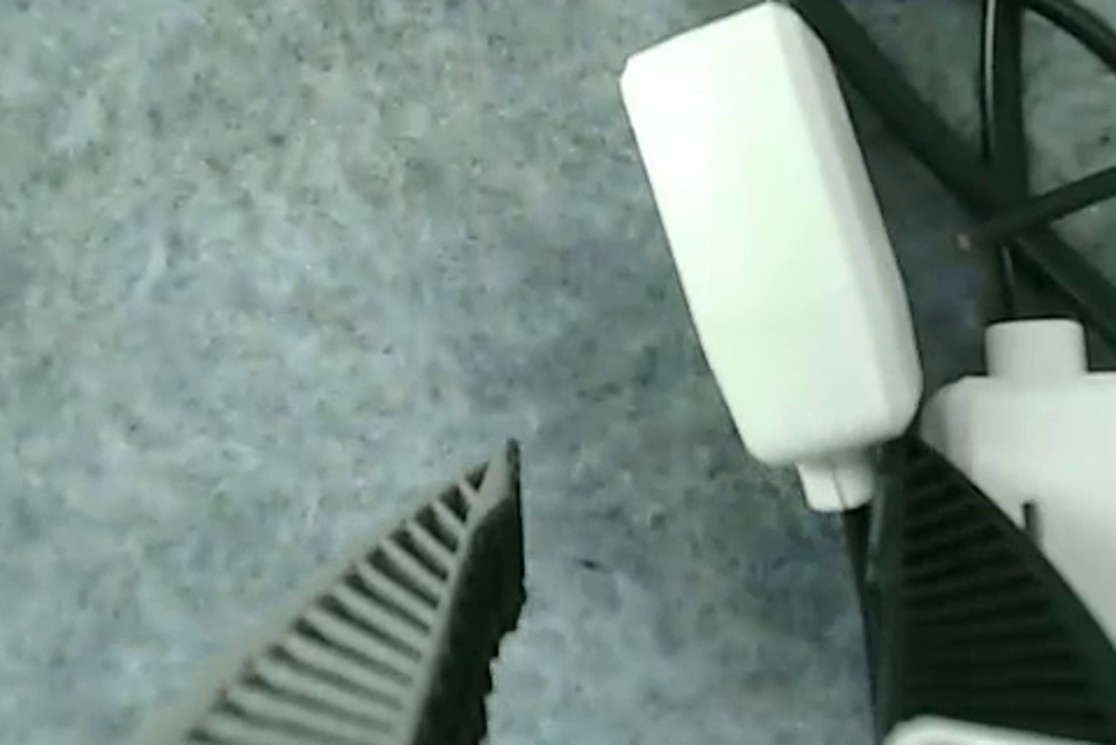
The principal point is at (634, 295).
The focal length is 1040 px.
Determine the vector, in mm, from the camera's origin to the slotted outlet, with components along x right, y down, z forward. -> (55, 24, 120)
